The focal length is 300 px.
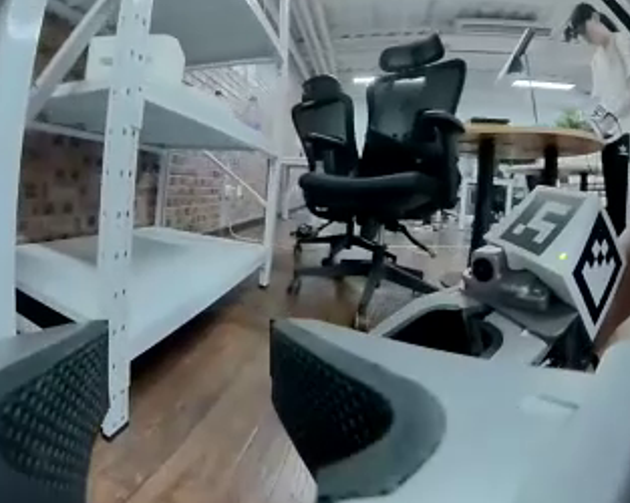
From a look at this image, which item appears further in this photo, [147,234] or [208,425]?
[147,234]

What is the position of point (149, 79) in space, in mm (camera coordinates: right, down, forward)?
(-231, -253, 352)

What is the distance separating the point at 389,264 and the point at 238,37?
41.41 inches

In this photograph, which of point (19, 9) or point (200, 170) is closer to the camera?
point (19, 9)

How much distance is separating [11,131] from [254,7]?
2.714 feet

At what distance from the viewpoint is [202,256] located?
38.53 inches

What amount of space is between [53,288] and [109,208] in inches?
12.24

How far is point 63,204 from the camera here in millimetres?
790

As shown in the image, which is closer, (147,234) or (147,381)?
(147,381)

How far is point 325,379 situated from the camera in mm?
85

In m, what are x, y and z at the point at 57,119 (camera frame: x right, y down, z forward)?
(-0.697, -0.349, 0.578)

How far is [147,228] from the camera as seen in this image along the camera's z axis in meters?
1.292

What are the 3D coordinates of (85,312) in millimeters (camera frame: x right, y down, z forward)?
(-382, 130, 435)

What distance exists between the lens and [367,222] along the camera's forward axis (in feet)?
4.327

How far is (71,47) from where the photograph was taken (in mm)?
297

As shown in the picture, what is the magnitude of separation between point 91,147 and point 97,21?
0.740 m

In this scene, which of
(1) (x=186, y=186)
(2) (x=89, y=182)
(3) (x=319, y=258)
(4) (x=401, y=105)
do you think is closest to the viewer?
(2) (x=89, y=182)

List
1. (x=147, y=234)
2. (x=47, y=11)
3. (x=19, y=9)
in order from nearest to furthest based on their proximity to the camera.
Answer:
(x=19, y=9) < (x=47, y=11) < (x=147, y=234)

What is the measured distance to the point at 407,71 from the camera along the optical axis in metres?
1.445

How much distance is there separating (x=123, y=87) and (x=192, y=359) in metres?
0.638

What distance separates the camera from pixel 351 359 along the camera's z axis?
82 millimetres

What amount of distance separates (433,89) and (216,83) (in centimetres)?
135.1

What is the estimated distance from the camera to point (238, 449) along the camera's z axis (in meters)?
0.485
